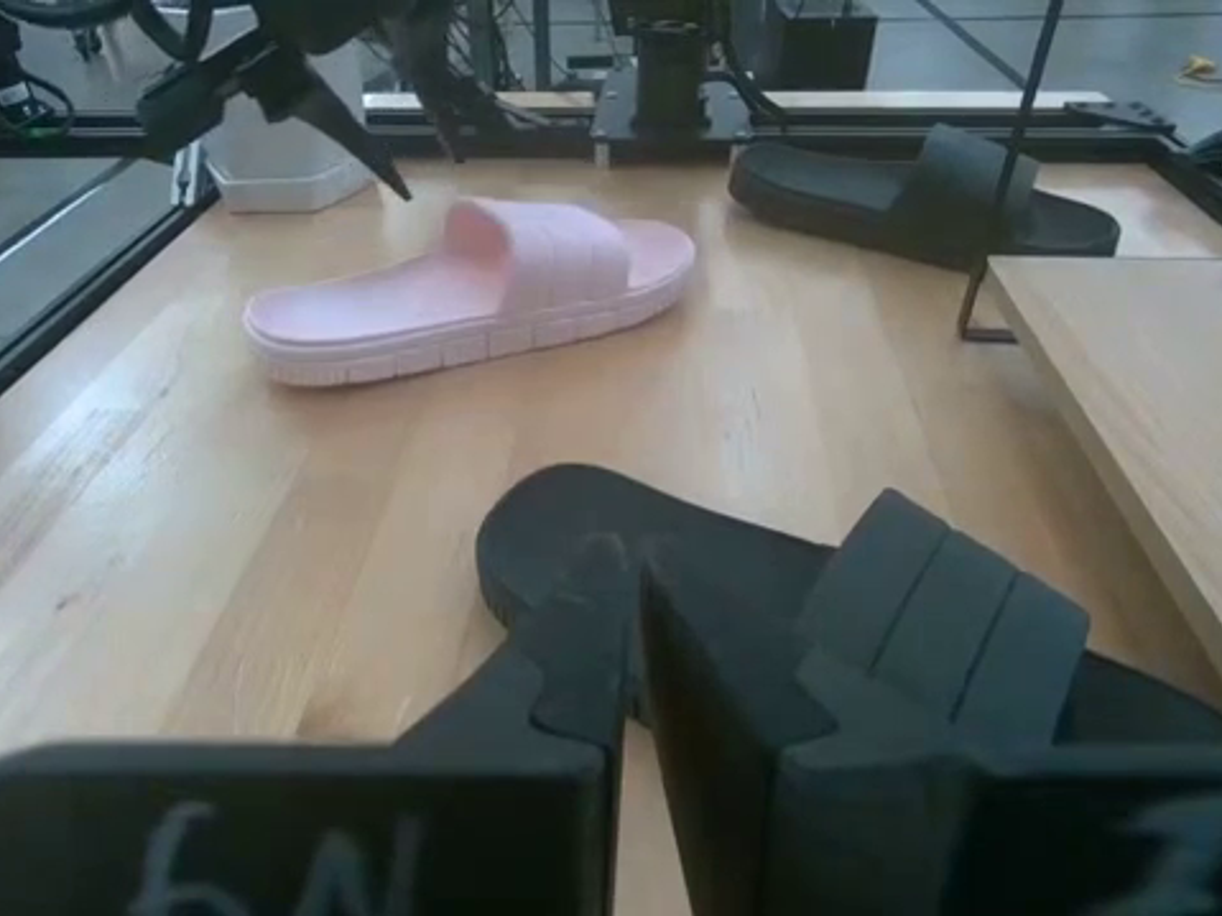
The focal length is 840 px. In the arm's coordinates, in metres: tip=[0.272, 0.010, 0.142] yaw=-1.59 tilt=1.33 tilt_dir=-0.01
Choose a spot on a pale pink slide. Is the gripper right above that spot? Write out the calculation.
Pale pink slide: at (547, 276)
Where the gripper would land: below the image
Offset right in the image ≈ -0.017 m
Offset up in the image ≈ 0.312 m
Image right, in the arm's axes = (cos(yaw), sin(yaw)) = (cos(-1.59), sin(-1.59)) = (-0.019, -1.000)
Image up, in the arm's axes = (-sin(yaw), cos(yaw)) = (1.000, -0.019)
Move = offset right × image right + offset up × image up = -0.017 × (-0.019, -1.000) + 0.312 × (1.000, -0.019) = (0.312, 0.011) m
Goal = tip + move = (0.272, 0.010) + (0.312, 0.011) = (0.584, 0.021) m
Distance to move = √(0.312² + 0.011²) = 0.312 m
Lined up (within 0.02 m)? 0.312 ≥ 0.02, so no
